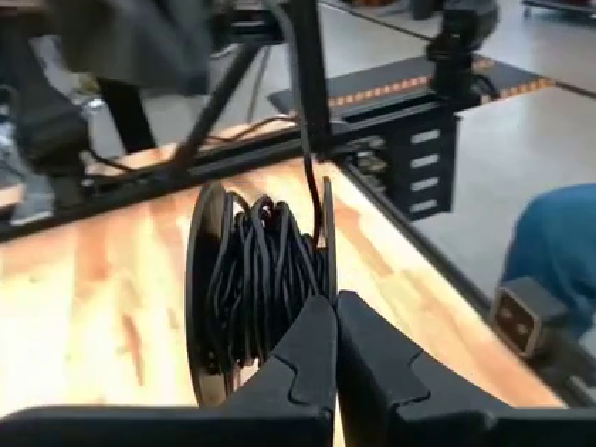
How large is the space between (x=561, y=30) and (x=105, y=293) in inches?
158.32

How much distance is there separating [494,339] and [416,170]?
44.3 centimetres

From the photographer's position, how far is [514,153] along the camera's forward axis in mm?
2172

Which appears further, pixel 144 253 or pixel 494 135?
pixel 494 135

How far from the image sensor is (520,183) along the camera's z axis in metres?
1.959

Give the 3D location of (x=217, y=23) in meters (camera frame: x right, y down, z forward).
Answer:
(-0.042, -0.104, 0.241)

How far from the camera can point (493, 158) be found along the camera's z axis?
2176mm

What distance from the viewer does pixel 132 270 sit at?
0.537 m

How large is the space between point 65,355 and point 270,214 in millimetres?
391

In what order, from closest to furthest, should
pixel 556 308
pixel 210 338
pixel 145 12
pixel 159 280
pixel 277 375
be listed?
1. pixel 277 375
2. pixel 210 338
3. pixel 145 12
4. pixel 556 308
5. pixel 159 280

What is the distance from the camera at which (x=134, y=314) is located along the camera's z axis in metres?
0.472

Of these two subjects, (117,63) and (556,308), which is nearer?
(117,63)

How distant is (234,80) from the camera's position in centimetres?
62.7

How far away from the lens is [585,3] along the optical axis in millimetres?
3410

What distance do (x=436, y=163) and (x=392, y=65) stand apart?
289.9 cm

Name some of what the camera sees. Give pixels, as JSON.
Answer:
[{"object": "black cord", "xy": [263, 281]}]

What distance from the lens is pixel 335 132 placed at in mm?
714

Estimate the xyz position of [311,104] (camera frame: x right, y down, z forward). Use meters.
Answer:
(0.019, -0.173, 0.676)
